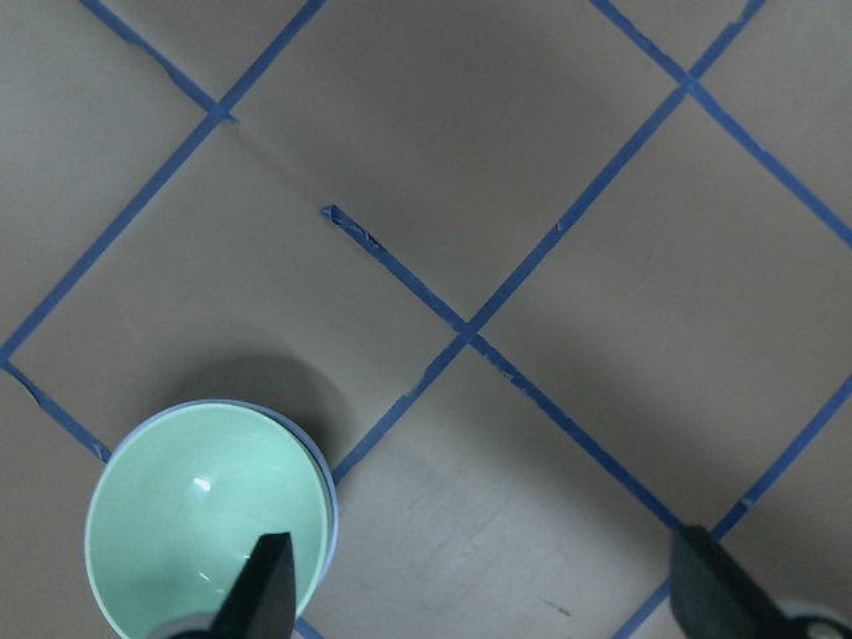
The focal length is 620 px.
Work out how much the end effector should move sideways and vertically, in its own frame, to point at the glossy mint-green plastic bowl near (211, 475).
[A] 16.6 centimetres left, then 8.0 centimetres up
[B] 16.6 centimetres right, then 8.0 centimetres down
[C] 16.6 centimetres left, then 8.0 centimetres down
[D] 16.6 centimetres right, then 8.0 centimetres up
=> [C]
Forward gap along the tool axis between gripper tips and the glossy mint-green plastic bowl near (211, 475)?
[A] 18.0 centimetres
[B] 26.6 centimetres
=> [B]
